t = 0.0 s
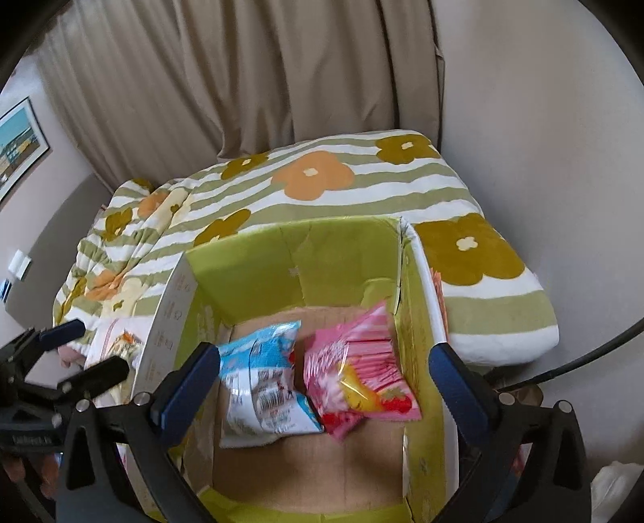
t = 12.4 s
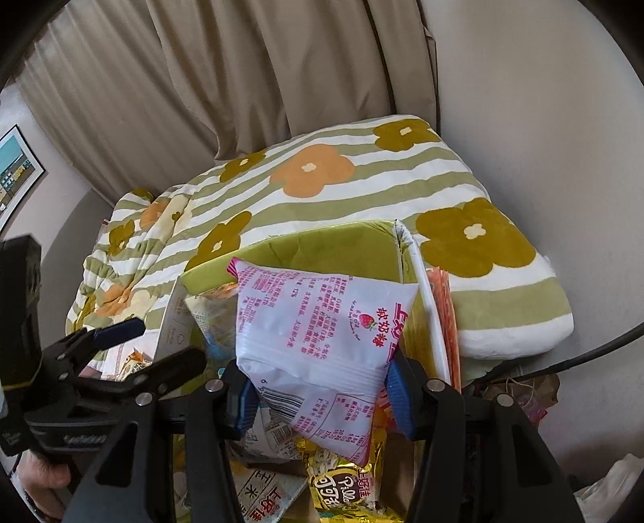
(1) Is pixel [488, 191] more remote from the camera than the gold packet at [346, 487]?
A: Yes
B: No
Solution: A
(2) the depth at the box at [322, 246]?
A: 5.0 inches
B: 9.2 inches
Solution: B
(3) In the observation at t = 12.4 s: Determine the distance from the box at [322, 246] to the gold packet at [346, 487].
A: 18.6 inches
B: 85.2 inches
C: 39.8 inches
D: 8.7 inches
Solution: D
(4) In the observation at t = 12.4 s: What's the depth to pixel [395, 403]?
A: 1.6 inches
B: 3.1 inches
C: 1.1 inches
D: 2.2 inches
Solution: B
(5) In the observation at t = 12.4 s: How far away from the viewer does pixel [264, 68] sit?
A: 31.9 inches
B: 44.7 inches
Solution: A
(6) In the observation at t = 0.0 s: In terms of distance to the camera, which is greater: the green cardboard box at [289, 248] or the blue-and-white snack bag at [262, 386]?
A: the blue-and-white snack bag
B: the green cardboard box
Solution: B
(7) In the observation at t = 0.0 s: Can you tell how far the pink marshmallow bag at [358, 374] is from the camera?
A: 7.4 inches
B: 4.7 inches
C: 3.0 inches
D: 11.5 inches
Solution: A
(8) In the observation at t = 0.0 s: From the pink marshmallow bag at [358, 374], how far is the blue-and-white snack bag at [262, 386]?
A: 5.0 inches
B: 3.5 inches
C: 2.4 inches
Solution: B
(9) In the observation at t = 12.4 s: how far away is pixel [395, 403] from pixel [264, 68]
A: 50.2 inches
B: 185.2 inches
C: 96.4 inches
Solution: A
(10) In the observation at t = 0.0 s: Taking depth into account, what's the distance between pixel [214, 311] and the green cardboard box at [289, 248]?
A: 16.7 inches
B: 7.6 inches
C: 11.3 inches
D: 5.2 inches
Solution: D
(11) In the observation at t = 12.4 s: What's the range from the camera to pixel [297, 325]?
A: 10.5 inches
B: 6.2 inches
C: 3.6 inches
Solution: C
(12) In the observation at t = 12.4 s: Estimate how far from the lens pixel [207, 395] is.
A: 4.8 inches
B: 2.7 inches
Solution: B
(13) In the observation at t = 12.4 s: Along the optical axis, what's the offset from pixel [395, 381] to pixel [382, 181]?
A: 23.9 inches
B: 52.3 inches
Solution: A
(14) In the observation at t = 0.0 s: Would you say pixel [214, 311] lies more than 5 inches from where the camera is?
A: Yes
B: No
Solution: A
